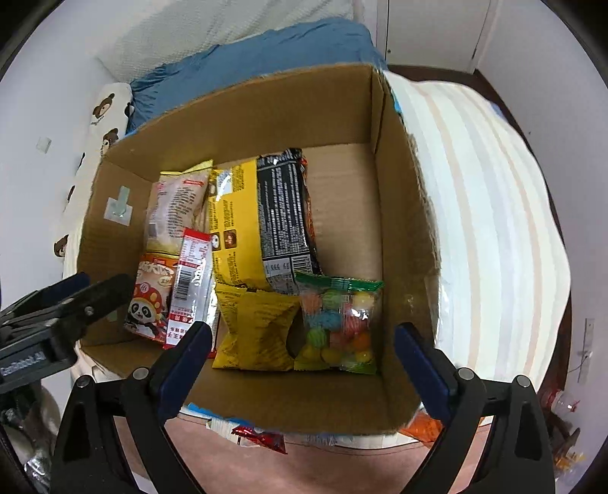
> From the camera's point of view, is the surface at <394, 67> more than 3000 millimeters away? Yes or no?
No
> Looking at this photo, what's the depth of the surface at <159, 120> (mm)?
~176 millimeters
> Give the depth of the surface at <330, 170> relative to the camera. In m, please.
~0.233 meters
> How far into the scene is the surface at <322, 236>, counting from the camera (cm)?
~22.5 centimeters
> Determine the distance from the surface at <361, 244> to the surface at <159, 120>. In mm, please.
~242 millimeters
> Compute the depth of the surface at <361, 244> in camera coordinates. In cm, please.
~21.7 centimeters
